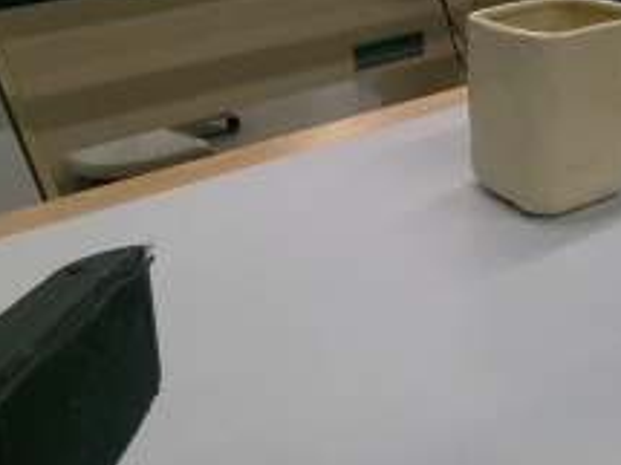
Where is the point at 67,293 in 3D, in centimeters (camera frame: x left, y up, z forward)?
(3.0, -0.8, 8.2)

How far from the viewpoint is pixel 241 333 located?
308mm

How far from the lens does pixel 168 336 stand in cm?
31.6

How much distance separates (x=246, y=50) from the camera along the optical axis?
1.495 meters

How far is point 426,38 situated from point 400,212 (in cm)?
138.2

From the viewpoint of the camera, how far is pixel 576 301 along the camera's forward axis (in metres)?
0.287

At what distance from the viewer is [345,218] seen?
0.394 metres

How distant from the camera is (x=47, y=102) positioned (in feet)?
4.566

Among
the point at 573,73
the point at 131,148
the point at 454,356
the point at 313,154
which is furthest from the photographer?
the point at 131,148

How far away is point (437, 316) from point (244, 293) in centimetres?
10.4

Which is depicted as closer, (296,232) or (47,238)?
(296,232)

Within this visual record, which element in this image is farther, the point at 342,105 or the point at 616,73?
the point at 342,105

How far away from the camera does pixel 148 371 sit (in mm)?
94

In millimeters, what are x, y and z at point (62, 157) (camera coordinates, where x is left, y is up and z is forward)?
(563, 172, 1491)

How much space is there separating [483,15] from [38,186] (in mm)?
1272

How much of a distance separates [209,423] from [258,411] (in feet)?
0.066

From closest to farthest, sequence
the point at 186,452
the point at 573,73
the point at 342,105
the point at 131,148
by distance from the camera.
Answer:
1. the point at 186,452
2. the point at 573,73
3. the point at 131,148
4. the point at 342,105

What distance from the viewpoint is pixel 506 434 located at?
0.229 meters

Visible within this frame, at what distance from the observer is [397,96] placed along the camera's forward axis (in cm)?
214.6

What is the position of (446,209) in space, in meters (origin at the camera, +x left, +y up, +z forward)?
(-0.085, 0.014, 0.384)

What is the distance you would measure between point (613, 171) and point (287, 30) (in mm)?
1262

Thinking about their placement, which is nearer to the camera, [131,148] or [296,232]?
[296,232]
